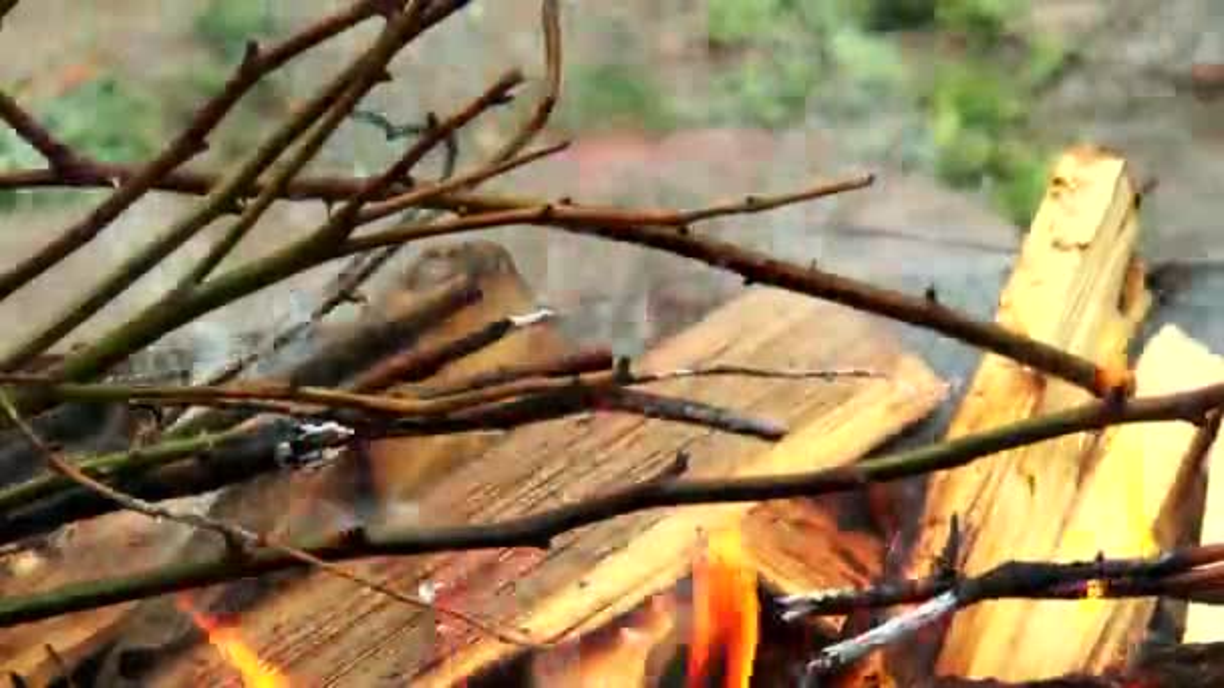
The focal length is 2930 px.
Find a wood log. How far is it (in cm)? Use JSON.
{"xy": [1076, 320], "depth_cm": 151.5}
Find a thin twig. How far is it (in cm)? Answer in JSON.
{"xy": [441, 353], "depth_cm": 116.3}
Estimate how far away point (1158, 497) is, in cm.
143.3
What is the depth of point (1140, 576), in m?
1.199
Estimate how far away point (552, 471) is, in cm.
145.9
